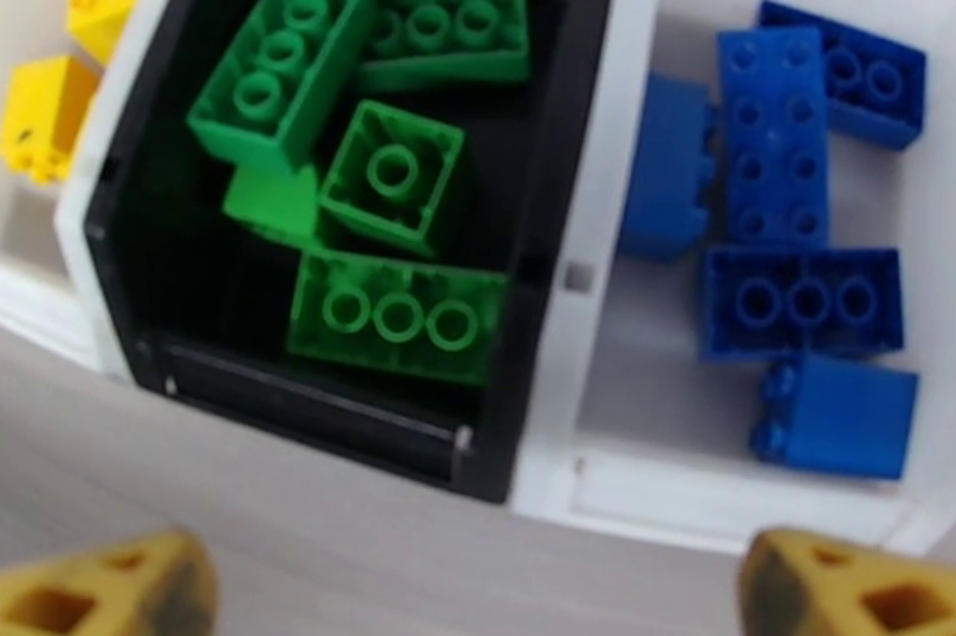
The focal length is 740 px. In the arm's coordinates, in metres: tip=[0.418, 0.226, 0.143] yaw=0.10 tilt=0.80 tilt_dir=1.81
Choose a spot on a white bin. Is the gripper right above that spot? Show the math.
White bin: at (610, 457)
Going straight down, the gripper lands at: (547, 515)
Offset right in the image ≈ 0.017 m
Offset up in the image ≈ 0.015 m
Image right, in the arm's axes = (cos(yaw), sin(yaw)) = (cos(0.10), sin(0.10)) = (0.995, 0.100)
Image up, in the arm's axes = (-sin(yaw), cos(yaw)) = (-0.100, 0.995)
Move = offset right × image right + offset up × image up = 0.017 × (0.995, 0.100) + 0.015 × (-0.100, 0.995) = (0.015, 0.017) m
New position = tip + move = (0.418, 0.226) + (0.015, 0.017) = (0.433, 0.243) m
Length of the move = √(0.015² + 0.017²) = 0.023 m
Lined up (within 0.02 m)? 0.023 ≥ 0.02, so no
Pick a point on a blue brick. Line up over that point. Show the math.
Blue brick: at (673, 164)
Going straight down, the gripper lands at: (547, 515)
Offset right in the image ≈ 0.038 m
Offset up in the image ≈ 0.094 m
Image right, in the arm's axes = (cos(yaw), sin(yaw)) = (cos(0.10), sin(0.10)) = (0.995, 0.100)
Image up, in the arm's axes = (-sin(yaw), cos(yaw)) = (-0.100, 0.995)
Move = offset right × image right + offset up × image up = 0.038 × (0.995, 0.100) + 0.094 × (-0.100, 0.995) = (0.028, 0.097) m
New position = tip + move = (0.418, 0.226) + (0.028, 0.097) = (0.446, 0.323) m
Length of the move = √(0.028² + 0.097²) = 0.101 m
Already lined up (within 0.02 m)? 0.101 ≥ 0.02, so no
